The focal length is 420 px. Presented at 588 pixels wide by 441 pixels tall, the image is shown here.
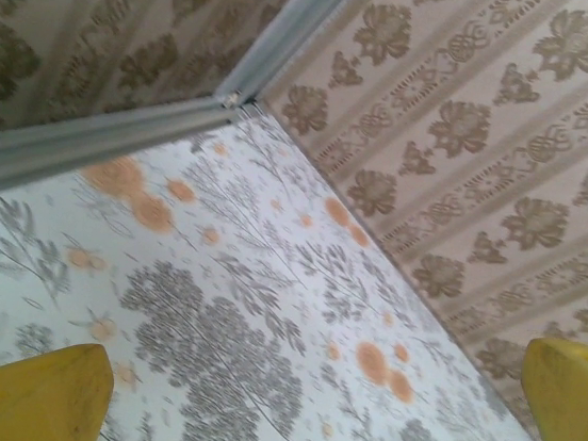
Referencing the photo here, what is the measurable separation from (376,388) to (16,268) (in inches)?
11.82

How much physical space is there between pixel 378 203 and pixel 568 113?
236 millimetres

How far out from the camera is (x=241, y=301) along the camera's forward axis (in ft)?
1.081

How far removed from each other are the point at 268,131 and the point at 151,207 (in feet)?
0.705

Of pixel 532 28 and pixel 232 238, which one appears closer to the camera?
pixel 232 238

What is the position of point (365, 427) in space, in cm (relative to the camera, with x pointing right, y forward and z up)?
(6.0, 34.6, -17.2)

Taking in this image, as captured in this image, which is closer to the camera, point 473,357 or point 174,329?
point 174,329

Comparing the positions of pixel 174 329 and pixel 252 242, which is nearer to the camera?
pixel 174 329

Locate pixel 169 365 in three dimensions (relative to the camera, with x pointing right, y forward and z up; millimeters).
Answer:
(-77, 264, -91)

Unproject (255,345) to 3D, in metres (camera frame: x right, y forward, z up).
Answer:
(-0.029, 0.316, -0.094)

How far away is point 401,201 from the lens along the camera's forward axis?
0.533 m

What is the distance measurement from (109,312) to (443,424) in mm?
343

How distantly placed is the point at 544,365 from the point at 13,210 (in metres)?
0.277

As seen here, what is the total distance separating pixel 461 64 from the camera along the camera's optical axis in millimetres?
441

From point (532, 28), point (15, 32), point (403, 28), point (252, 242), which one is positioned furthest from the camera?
point (403, 28)

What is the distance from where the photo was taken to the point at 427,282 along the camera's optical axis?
556 millimetres

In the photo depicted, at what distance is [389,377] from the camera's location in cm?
40.1

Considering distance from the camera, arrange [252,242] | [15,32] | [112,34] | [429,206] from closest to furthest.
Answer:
[15,32] → [112,34] → [252,242] → [429,206]

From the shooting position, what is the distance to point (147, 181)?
331 millimetres

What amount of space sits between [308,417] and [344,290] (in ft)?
0.470

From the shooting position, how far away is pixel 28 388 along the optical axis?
73 mm

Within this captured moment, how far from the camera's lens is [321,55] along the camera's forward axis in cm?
50.9

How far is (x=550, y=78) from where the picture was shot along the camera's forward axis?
16.04 inches
